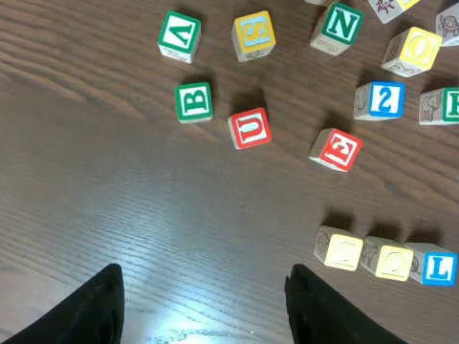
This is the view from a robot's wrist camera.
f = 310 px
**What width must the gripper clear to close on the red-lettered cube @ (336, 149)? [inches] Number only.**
1.5

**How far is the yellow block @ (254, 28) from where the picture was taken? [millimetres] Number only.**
263

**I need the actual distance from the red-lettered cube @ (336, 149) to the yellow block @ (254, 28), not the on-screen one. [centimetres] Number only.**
12.6

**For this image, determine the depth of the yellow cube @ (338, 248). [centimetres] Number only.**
27.8

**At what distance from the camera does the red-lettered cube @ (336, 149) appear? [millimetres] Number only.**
271

